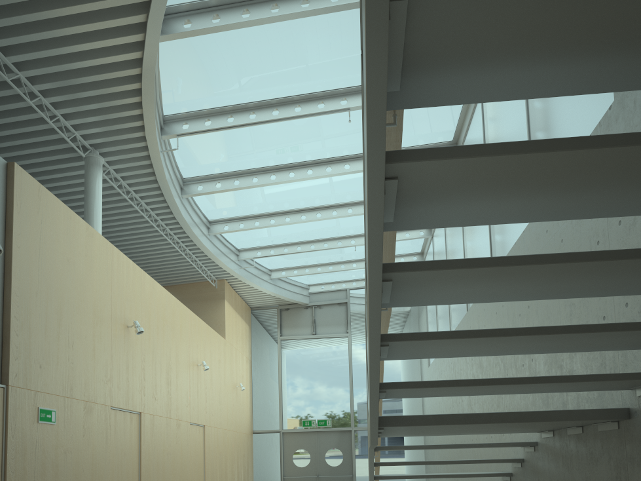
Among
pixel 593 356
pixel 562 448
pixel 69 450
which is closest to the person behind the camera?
pixel 593 356

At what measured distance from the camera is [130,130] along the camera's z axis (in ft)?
24.3

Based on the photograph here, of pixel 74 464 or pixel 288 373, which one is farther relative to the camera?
pixel 288 373

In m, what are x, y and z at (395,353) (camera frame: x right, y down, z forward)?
(0.38, 0.55, 2.76)

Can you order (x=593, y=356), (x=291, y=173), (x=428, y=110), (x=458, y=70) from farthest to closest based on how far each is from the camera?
(x=291, y=173), (x=428, y=110), (x=593, y=356), (x=458, y=70)

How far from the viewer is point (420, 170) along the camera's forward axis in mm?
1756

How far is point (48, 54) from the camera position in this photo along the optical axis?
6049 mm

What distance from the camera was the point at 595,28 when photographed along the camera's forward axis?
151 cm

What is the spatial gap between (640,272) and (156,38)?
507 centimetres

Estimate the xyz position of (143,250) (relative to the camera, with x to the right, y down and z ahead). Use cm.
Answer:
(-343, 21, 1113)

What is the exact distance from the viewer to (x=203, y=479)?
9855 mm

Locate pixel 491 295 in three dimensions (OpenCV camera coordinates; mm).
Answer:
(731, 233, 2420)

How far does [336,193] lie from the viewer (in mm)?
10772

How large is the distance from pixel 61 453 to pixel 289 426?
32.6 ft

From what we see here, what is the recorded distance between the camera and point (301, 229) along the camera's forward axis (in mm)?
12172

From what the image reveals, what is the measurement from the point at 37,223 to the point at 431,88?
5.03 metres

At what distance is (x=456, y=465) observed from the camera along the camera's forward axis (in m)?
9.19

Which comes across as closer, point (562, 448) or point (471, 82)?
point (471, 82)

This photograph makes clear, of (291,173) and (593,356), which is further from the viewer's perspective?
(291,173)

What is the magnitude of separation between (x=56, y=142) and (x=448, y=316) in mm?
6822

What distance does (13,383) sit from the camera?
478 centimetres

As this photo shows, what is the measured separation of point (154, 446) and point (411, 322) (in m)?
9.27

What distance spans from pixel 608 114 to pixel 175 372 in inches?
285
